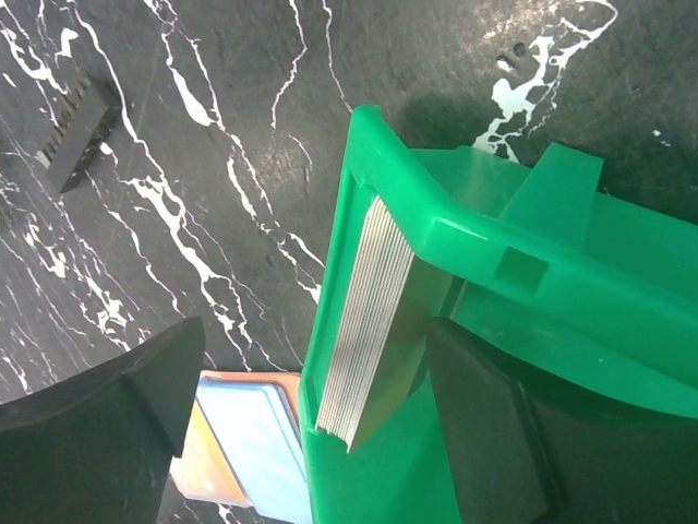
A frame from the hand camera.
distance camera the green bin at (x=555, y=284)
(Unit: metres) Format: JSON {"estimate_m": 0.084}
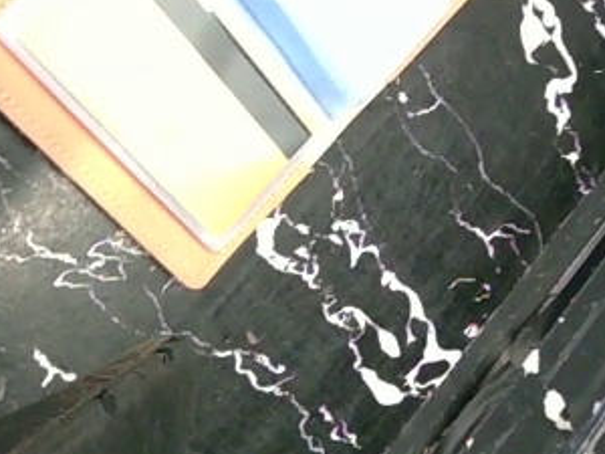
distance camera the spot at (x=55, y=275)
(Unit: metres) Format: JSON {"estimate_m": 0.280}
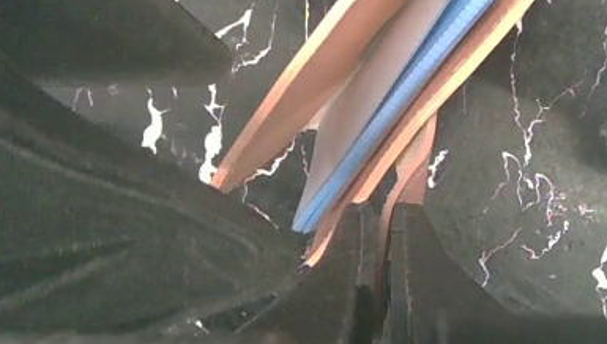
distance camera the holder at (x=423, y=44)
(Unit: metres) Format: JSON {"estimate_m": 0.166}
